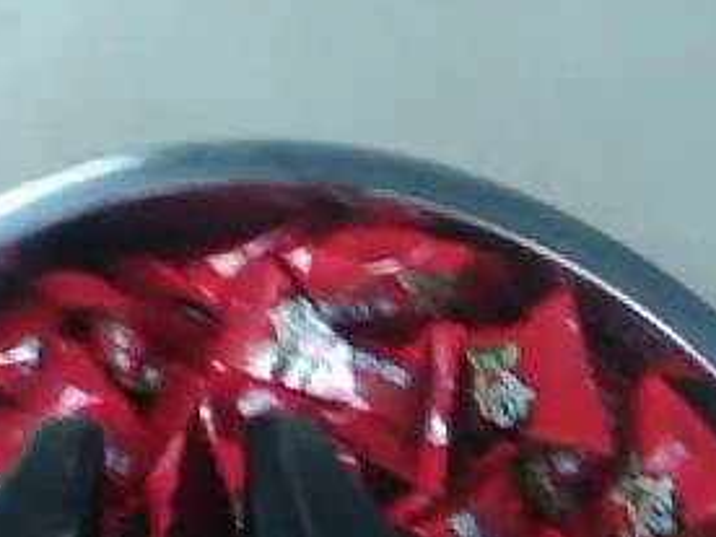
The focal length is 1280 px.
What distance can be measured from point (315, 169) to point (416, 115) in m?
0.044

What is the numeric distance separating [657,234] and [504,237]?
49 mm

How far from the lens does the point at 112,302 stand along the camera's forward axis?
0.782ft

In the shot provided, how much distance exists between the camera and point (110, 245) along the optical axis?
24.5 cm

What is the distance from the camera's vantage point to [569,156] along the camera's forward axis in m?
0.265

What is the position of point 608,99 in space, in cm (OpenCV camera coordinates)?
(5.0, -3.4, 26.5)

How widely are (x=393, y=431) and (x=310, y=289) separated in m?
0.030

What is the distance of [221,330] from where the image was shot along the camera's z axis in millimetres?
241

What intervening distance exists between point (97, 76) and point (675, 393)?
0.428 ft

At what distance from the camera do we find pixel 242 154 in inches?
9.08

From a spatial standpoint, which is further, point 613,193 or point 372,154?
point 613,193

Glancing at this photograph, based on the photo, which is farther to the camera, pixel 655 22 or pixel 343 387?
pixel 655 22

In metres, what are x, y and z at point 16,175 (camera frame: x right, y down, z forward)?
(-0.073, -0.020, 0.269)

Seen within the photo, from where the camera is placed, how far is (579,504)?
0.254m

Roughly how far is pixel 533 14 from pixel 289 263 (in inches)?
2.92

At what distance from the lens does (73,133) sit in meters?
0.268

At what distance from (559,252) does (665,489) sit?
1.74 inches

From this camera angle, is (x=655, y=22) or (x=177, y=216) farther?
(x=655, y=22)

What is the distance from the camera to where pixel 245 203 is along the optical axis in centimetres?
24.1

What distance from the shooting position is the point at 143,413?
25.0 cm

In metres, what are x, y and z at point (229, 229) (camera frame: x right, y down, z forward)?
(-0.025, -0.007, 0.247)
